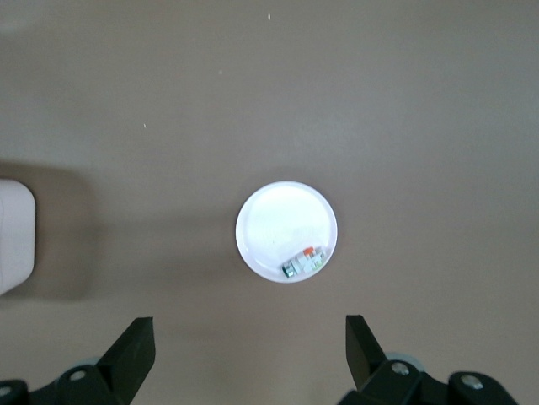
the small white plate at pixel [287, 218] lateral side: right
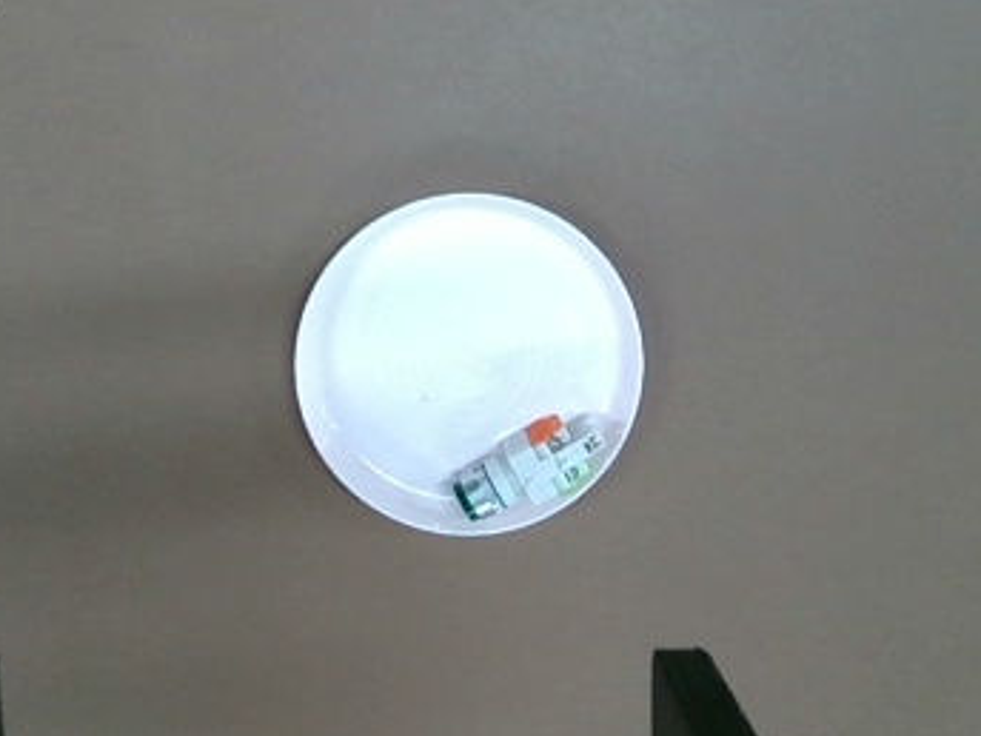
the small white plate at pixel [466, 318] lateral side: right
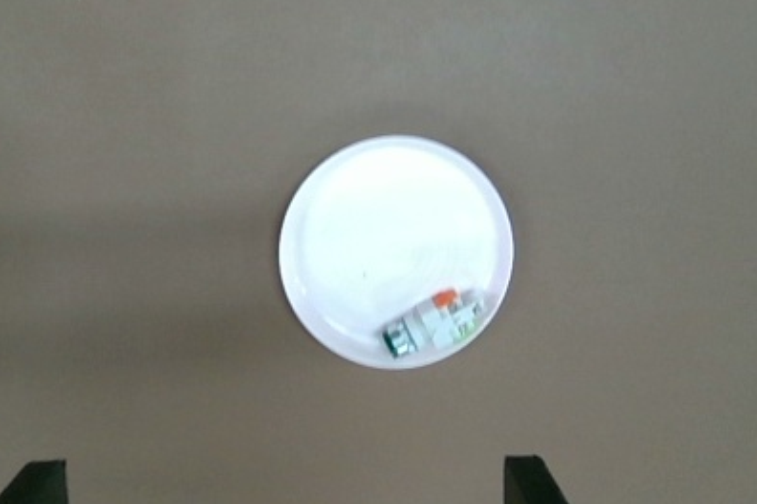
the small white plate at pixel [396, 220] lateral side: right
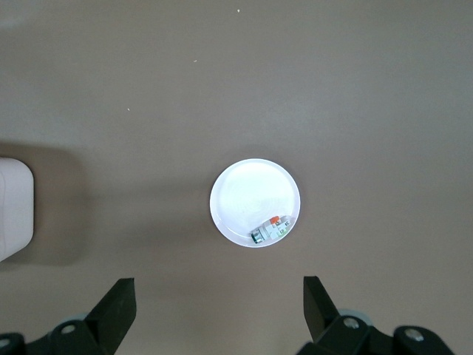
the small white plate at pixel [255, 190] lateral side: right
